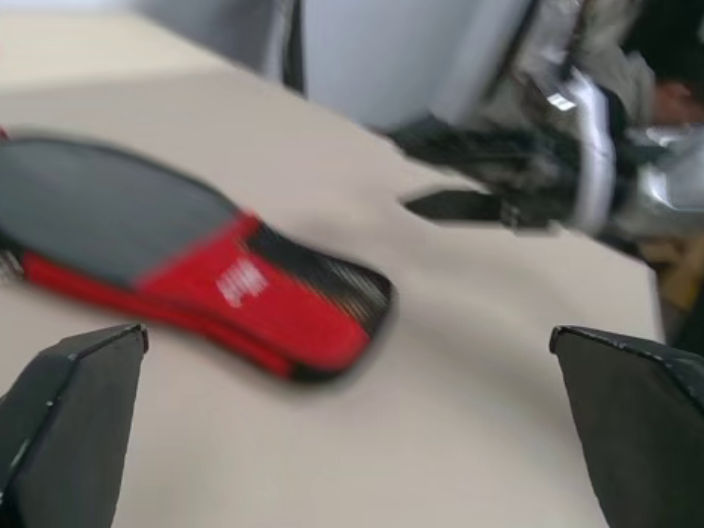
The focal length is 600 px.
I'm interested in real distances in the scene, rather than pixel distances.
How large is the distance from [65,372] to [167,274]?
0.822 feet

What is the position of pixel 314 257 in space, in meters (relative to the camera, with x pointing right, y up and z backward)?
(-0.025, 0.004, -0.388)

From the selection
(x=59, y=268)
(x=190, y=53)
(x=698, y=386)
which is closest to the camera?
(x=698, y=386)

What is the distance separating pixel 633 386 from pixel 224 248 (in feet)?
0.990

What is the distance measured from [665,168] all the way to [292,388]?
0.239 meters

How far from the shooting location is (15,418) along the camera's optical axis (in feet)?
0.202

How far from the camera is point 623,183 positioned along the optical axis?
351 millimetres

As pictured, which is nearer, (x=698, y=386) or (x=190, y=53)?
(x=698, y=386)

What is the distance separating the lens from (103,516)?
7.7cm

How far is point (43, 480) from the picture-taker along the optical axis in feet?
0.194

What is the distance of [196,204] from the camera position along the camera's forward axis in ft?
1.317

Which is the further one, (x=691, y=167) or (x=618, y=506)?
(x=691, y=167)

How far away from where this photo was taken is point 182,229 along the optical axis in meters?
0.364

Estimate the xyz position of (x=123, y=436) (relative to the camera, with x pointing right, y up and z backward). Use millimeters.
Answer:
(-35, -27, -89)

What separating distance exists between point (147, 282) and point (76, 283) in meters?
0.035

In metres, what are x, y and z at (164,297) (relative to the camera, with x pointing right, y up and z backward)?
(-0.095, -0.017, -0.294)

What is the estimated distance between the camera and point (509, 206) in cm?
37.6

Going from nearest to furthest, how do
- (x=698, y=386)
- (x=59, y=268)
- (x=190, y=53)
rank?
(x=698, y=386) → (x=59, y=268) → (x=190, y=53)

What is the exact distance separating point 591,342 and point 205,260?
0.896 ft

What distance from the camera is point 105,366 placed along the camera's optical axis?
0.259ft

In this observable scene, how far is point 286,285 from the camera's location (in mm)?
346

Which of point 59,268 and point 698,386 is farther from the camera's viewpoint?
point 59,268
